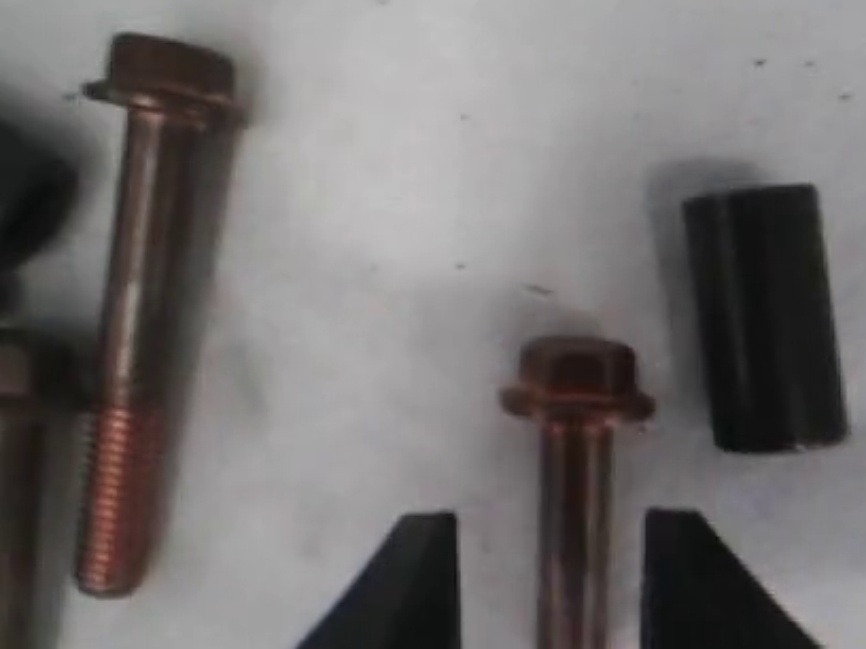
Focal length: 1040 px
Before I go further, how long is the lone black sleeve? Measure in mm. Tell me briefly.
close to 33 mm
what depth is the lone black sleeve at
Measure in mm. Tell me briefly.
Somewhere near 131 mm.
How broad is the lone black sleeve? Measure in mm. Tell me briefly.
Something like 17 mm.
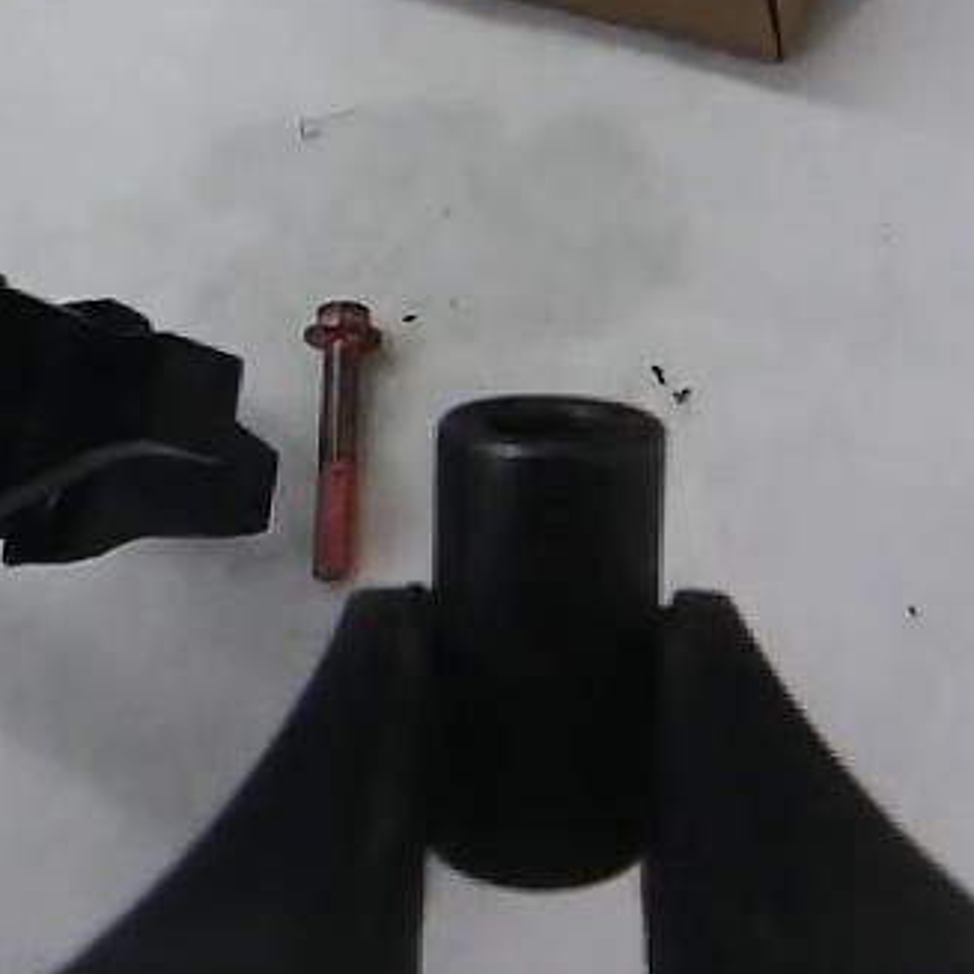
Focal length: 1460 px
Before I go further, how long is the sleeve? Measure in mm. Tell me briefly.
close to 35 mm
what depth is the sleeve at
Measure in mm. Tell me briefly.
Somewhere near 104 mm.
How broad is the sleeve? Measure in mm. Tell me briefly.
Something like 16 mm.
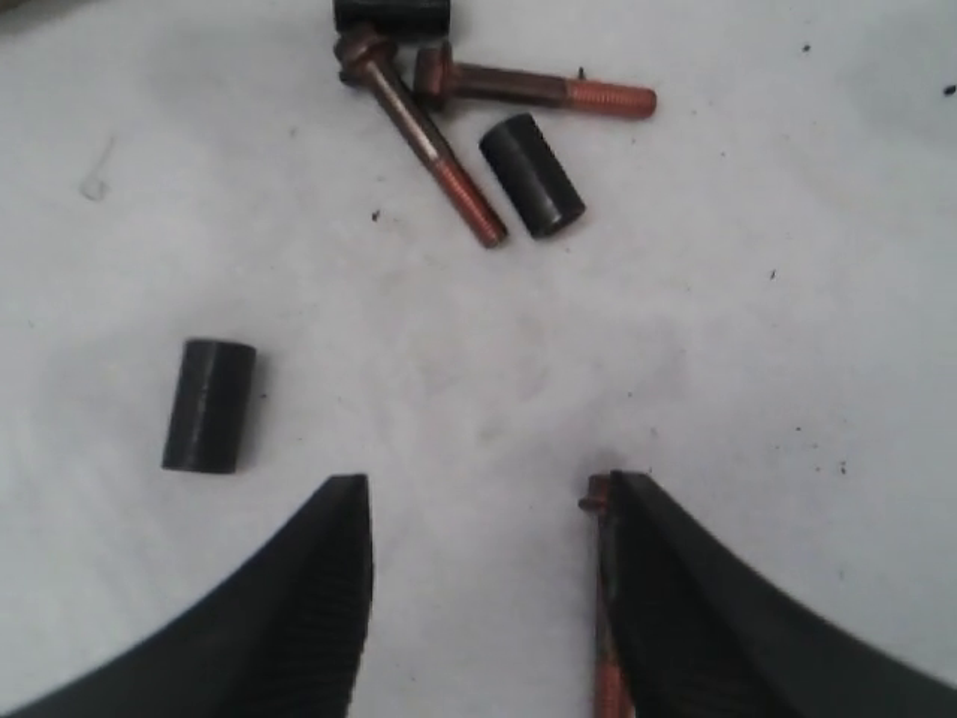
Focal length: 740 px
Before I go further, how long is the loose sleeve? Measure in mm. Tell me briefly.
close to 33 mm
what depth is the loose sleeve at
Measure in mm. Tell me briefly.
Somewhere near 188 mm.
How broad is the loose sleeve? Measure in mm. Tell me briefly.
Something like 18 mm.
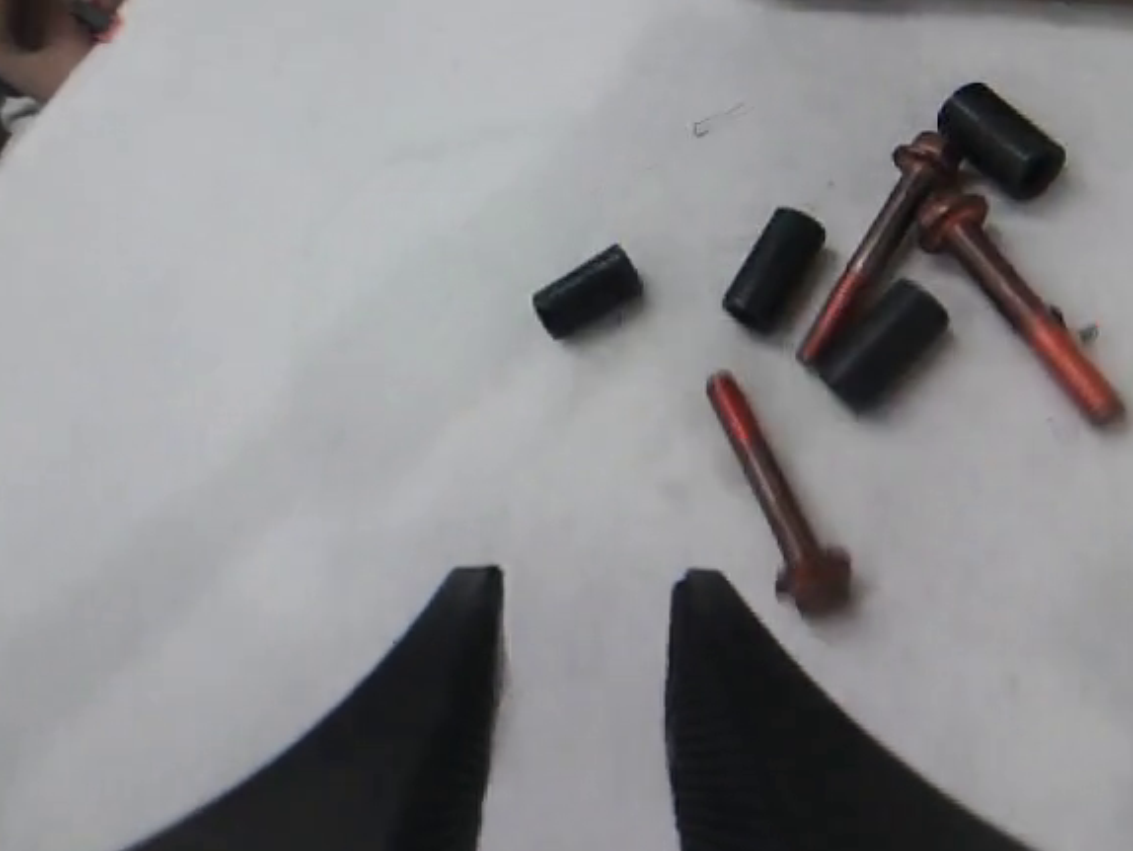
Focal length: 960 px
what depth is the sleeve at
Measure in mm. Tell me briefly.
Somewhere near 316 mm.
